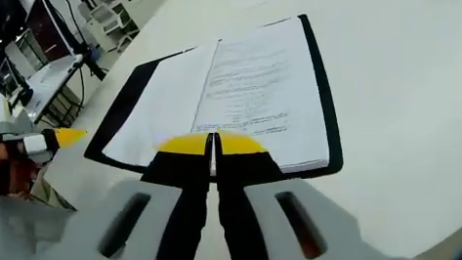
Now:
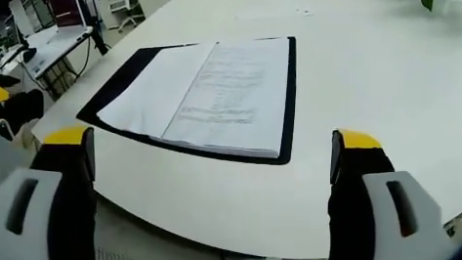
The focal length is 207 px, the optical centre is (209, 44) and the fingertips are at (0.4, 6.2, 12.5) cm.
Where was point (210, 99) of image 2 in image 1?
[227, 109]
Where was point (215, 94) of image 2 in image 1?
[231, 102]
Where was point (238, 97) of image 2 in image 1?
[260, 100]
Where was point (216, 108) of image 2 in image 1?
[237, 120]
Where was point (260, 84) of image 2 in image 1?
[282, 78]
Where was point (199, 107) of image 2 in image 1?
[217, 122]
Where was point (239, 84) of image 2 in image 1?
[257, 84]
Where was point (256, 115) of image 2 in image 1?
[289, 118]
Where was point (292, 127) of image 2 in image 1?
[335, 122]
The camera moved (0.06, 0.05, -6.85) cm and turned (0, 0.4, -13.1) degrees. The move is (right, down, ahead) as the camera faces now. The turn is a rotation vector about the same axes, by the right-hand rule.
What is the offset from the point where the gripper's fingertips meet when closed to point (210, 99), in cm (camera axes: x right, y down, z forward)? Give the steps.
In image 1: (227, 109)
Lens distortion: too large to triangulate
Depth ~ 35.7 cm
Right of the camera ~ 0.2 cm
Down from the camera ~ 9.7 cm
Offset = (right, down, depth) - fingertips = (0.2, 9.7, 35.7) - (0.4, 6.2, 12.5) = (-0.2, 3.5, 23.2) cm
If I closed now, would that point be between the fingertips? no
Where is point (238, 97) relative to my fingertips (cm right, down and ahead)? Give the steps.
In image 1: (260, 100)
Lens distortion: too large to triangulate
Depth ~ 34.1 cm
Right of the camera ~ 5.0 cm
Down from the camera ~ 8.9 cm
Offset = (right, down, depth) - fingertips = (5.0, 8.9, 34.1) - (0.4, 6.2, 12.5) = (4.6, 2.7, 21.6) cm
If I closed now, would that point be between the fingertips? no
